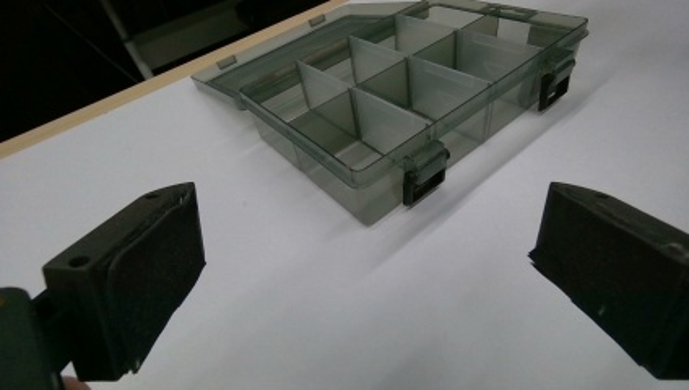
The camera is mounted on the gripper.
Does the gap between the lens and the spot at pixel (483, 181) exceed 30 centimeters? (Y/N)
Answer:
N.
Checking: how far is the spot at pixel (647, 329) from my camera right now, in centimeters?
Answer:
6.4 centimeters.
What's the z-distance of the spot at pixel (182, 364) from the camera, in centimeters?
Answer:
15.3 centimeters.
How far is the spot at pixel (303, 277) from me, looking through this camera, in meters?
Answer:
0.175 meters.
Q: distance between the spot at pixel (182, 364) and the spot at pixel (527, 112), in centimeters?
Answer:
24.6 centimeters.
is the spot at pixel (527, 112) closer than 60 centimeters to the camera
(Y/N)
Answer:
Y.
